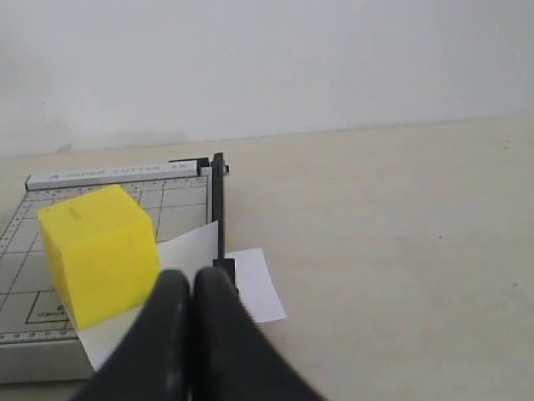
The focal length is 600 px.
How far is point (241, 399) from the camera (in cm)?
7.3
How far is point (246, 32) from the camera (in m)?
0.65
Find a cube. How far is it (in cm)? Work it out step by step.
Location: (97, 231)
Endpoints: (83, 195), (123, 311)
Size in the image = √((123 − 83)² + (311 − 195)²) = 123 px
True size ≈ 8.3 cm
Depth = focal length × true size ÷ size in the image = 600 × 8.3 ÷ 123 = 40.5 cm
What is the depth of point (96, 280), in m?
0.38
